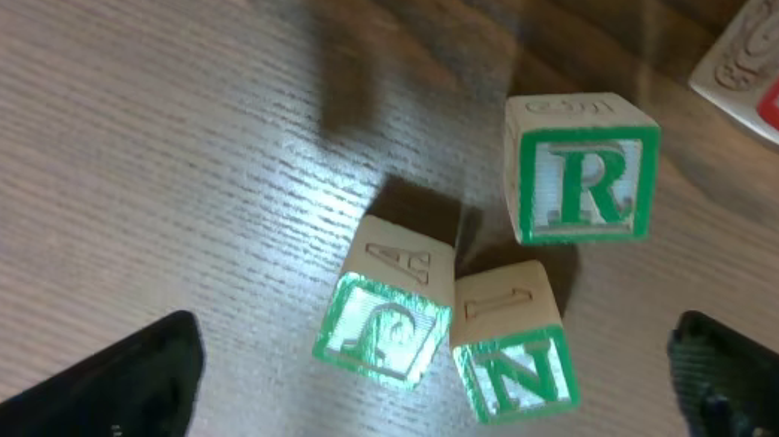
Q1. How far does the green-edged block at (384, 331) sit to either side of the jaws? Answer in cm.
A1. Left: 1.1 cm

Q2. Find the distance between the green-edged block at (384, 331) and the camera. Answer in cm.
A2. About 12.4 cm

